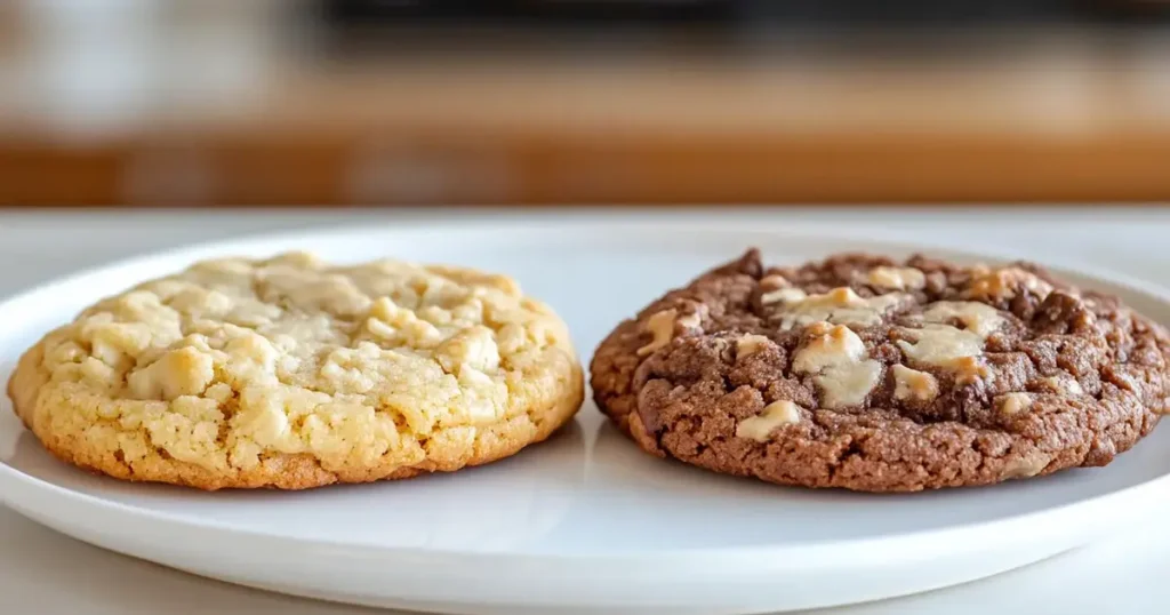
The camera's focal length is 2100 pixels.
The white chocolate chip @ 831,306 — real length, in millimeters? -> about 19mm
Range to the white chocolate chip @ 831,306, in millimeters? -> about 293mm
